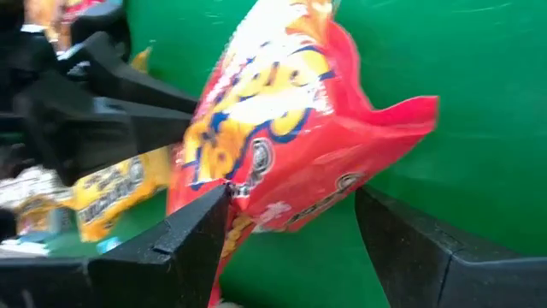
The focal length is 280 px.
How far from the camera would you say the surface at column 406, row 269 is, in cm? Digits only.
7.6
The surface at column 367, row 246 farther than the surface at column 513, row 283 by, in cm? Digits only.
5.1
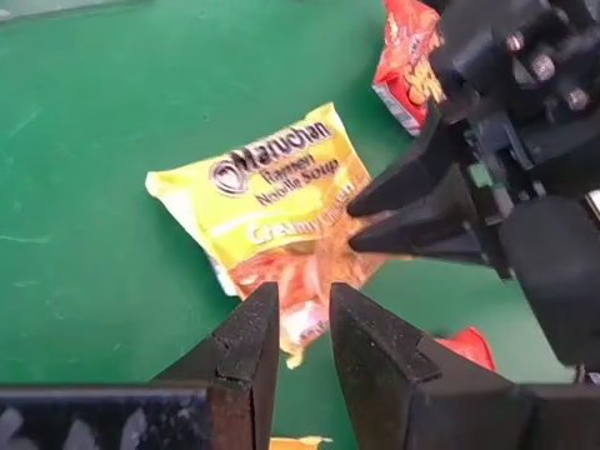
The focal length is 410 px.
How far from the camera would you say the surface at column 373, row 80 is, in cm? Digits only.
33.6
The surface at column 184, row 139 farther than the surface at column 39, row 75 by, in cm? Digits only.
4.0
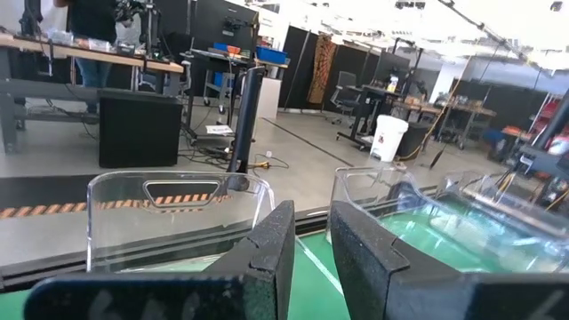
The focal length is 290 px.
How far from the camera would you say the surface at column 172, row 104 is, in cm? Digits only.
237.4
